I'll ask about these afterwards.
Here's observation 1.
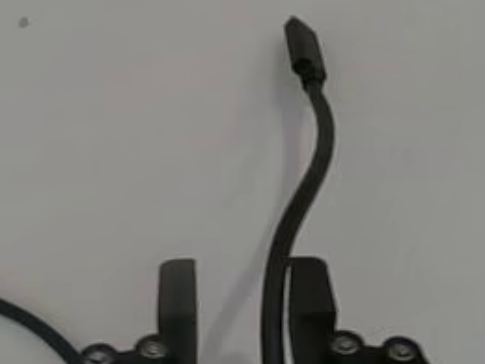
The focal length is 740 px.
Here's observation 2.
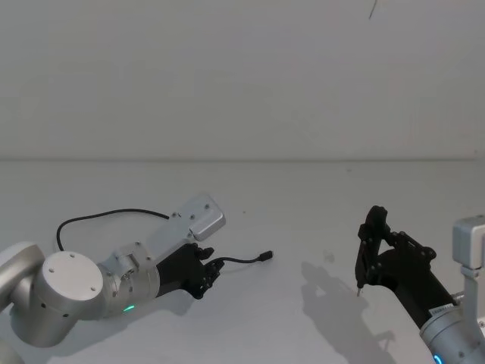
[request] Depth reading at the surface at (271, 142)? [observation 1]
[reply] 0.265 meters
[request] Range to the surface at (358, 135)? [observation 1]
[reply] 0.256 meters
